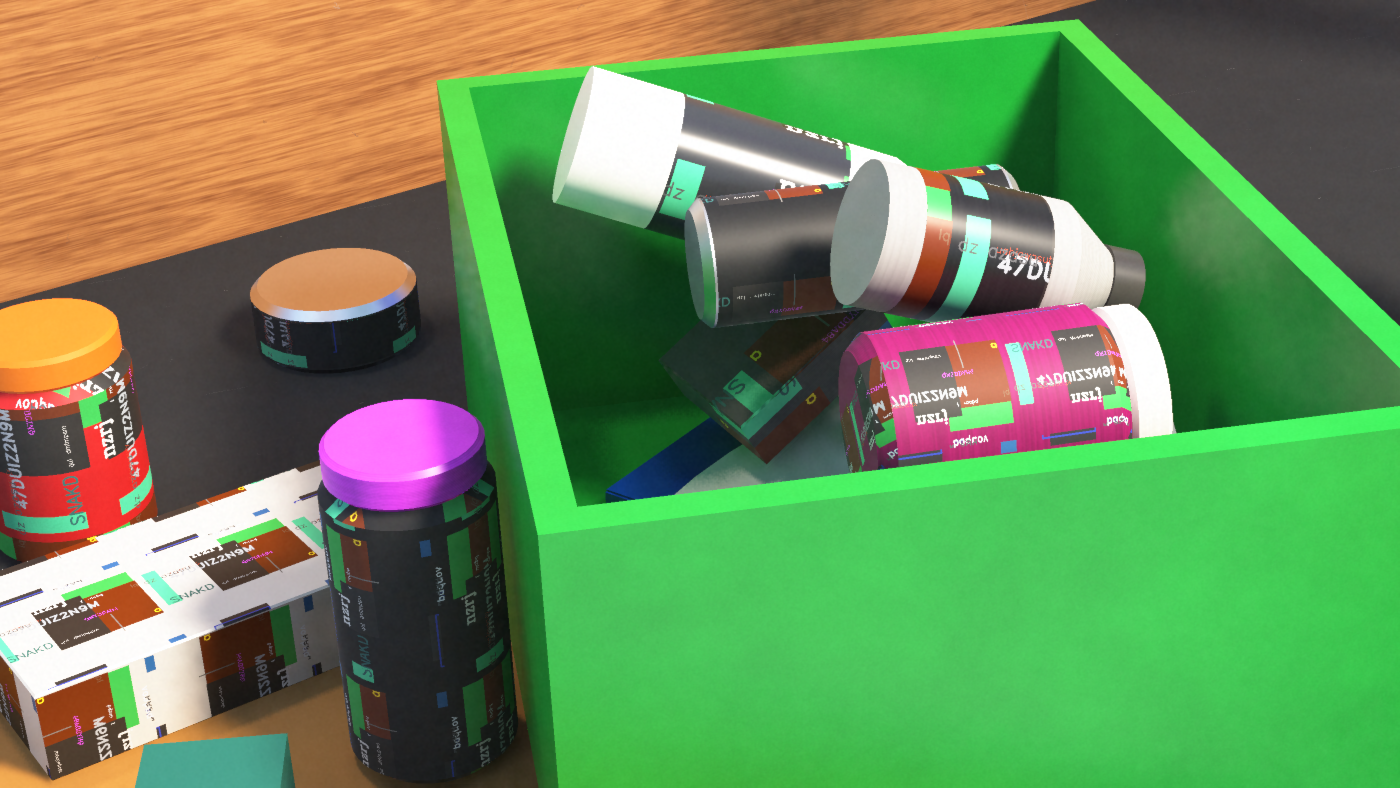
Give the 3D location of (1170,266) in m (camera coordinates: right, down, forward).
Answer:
(0.195, -0.053, 0.928)

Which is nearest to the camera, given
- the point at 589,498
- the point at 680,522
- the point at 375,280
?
the point at 680,522

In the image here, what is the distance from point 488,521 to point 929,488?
0.188 m

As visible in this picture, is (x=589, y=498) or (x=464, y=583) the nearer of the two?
(x=464, y=583)

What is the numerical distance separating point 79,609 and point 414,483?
0.608 ft

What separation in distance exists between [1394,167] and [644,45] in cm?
45.9

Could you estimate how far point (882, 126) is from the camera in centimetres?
104.2

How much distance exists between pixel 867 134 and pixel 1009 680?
1.284 ft

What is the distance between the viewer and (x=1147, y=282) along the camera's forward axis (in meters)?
0.958

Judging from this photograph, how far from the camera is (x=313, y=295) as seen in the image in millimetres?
1136

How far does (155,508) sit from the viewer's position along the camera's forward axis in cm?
100.2

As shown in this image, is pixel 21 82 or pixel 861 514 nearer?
pixel 861 514

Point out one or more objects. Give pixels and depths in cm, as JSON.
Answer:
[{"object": "can", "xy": [335, 310], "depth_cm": 112.0}]

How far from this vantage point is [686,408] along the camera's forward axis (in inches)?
42.39

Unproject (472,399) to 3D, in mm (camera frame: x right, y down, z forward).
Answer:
(-103, 2, 1018)

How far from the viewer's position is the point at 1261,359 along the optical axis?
33.24 inches

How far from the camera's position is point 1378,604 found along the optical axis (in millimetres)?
726

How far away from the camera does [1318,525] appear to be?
2.320ft
